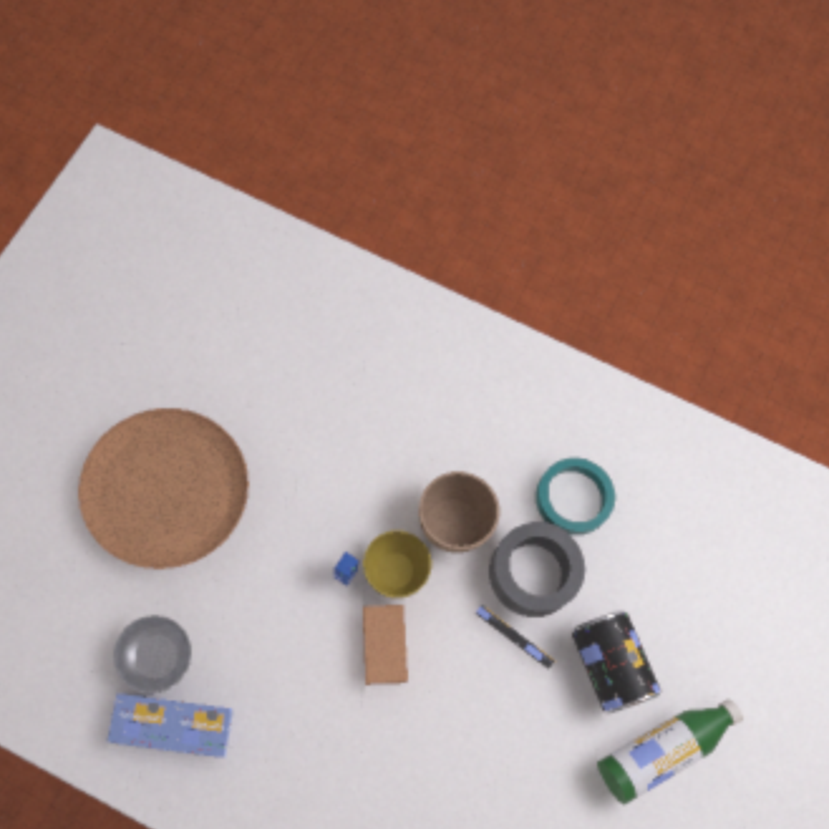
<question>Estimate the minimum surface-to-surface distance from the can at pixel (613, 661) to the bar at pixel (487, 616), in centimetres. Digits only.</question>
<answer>3.1</answer>
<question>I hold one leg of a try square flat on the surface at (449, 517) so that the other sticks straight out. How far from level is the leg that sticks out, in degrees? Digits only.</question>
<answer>89</answer>
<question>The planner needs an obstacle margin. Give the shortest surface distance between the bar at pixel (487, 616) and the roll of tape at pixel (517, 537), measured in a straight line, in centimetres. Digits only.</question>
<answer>1.9</answer>
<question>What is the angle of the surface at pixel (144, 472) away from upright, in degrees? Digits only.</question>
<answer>90</answer>
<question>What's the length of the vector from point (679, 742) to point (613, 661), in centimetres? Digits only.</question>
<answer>12.0</answer>
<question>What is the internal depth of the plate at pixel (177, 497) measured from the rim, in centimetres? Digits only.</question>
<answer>1.6</answer>
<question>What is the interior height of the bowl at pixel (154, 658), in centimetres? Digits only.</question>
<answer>2.6</answer>
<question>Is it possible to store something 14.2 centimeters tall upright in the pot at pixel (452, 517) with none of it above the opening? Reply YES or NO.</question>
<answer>NO</answer>
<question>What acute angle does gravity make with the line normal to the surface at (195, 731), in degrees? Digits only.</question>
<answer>0</answer>
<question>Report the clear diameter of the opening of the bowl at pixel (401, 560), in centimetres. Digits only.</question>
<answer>8.1</answer>
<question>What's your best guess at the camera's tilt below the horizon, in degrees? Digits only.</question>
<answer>68</answer>
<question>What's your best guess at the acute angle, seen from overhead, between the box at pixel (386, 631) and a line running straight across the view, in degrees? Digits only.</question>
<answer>87</answer>
